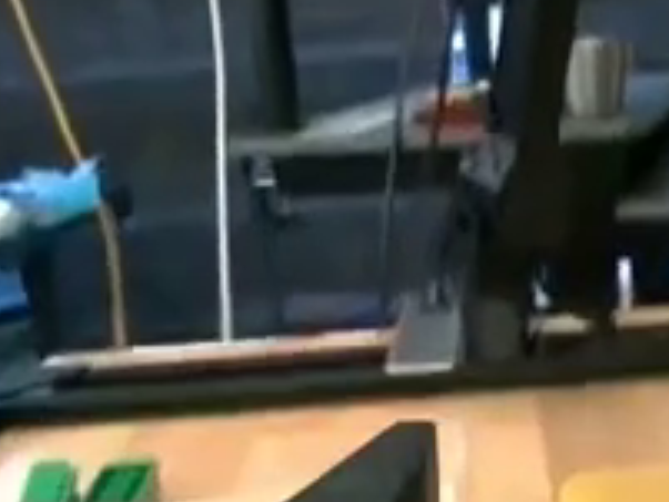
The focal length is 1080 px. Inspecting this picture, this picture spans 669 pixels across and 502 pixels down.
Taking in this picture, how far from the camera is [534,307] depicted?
781 millimetres

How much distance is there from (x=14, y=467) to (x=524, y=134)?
1.316 feet

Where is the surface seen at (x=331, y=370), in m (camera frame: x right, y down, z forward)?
(0.000, 0.091, 0.822)

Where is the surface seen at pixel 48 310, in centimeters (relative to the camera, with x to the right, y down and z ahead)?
(-62.6, 13.7, 254.7)

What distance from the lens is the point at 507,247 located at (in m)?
0.739

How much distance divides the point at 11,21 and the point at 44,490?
9.606ft

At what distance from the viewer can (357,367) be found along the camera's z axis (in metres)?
0.823

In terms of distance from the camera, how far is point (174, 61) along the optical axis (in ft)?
10.865

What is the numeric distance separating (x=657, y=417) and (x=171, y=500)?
309 mm

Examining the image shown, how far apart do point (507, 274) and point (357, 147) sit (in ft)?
1.482

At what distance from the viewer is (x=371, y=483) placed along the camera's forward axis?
0.295 ft

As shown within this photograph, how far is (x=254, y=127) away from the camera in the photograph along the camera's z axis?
126.0 centimetres

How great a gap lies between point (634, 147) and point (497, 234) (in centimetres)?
42.7

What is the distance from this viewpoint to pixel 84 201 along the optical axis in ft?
7.944

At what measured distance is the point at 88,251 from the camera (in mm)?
2596

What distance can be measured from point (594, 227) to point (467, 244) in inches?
13.56

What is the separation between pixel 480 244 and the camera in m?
0.750

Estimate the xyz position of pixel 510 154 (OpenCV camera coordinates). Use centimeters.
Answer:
(11.9, -6.5, 71.6)
